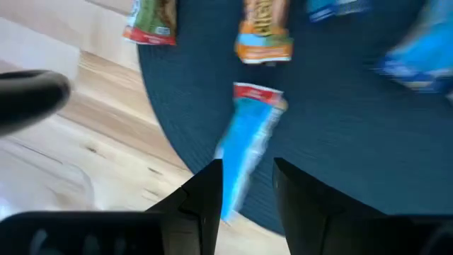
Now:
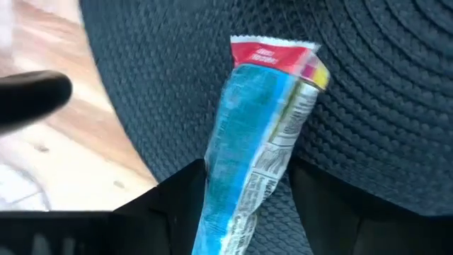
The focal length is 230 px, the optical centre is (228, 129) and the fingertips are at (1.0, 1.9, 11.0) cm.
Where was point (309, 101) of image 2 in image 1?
[278, 116]
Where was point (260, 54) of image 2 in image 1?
[252, 93]
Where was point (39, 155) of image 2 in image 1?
[88, 152]
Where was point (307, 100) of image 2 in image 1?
[277, 115]
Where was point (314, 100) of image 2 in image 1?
[280, 116]
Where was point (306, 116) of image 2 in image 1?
[276, 123]
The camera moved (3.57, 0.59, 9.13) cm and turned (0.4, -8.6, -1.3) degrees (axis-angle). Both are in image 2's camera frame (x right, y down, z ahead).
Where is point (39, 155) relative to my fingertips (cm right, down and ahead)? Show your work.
In image 1: (88, 152)
Lens distortion: small
Corrected for the turn = (88, 152) rotated by (-0.4, 8.6, 1.3) degrees = (131, 149)
Shift in x = 131 - 39 = 92 px
Pixels from centre = 131 - 228 = -97 px
Depth = (focal length × move right - pixels from centre × move ahead) / shift = (230 × 3.57 - (-97) × 9.13) / 92 = (821.1 - (-885.61)) / 92 = 1706.71 / 92 = 18.6 cm
Right of the camera ≈ -15.5 cm
Down from the camera ≈ 2.1 cm
Offset = (right, down, depth) - fingertips = (-15.5, 2.1, 18.6) - (1.0, 1.9, 11.0) = (-16.5, 0.2, 7.6) cm
Would closing now pinch that exact spot? no
